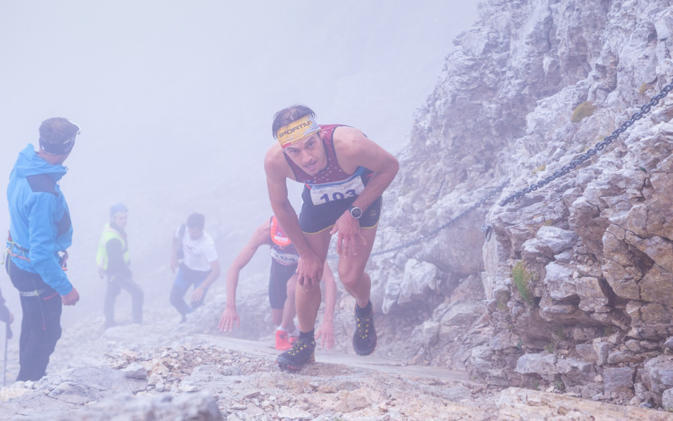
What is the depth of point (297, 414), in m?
3.162
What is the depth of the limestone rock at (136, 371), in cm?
423.4
